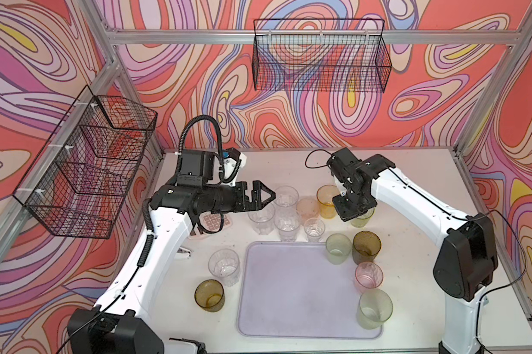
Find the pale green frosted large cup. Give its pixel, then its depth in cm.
(375, 306), 83.7 cm
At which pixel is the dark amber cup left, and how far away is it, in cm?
(210, 295), 85.7 cm
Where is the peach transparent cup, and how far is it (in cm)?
(307, 207), 100.6 cm
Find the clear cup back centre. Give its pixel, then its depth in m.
(286, 196), 1.048 m
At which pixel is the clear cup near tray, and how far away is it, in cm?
(224, 263), 91.6 cm
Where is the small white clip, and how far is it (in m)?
(184, 254), 0.935 m
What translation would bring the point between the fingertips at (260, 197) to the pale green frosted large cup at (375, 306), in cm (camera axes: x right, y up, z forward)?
29.8, -29.4, 5.3
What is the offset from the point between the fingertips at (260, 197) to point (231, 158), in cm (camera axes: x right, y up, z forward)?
-5.8, 9.2, -7.5
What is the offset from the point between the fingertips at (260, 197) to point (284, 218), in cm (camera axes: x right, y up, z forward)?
5.2, -7.9, 21.1
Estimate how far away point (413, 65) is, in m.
1.012
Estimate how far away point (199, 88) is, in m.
1.066
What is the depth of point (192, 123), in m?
0.609
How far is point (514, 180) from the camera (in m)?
0.963
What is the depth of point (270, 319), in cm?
83.2
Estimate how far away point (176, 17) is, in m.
0.890
